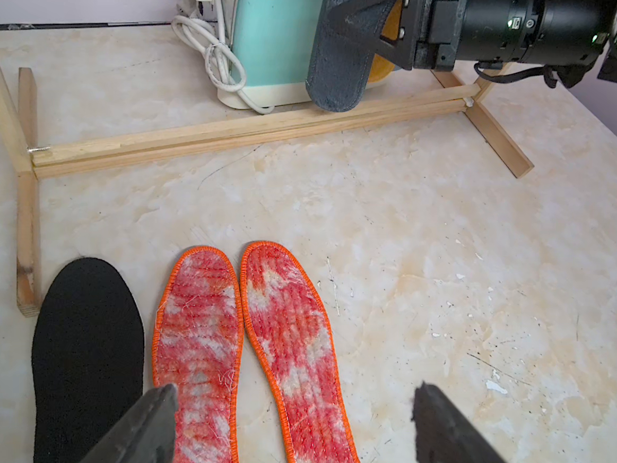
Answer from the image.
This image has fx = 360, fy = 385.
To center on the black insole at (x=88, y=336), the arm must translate left.
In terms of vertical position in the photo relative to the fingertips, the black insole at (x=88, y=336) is further up.
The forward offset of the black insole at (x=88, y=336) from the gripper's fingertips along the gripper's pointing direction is 145mm.
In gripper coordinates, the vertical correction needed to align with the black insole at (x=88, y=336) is 126mm down.
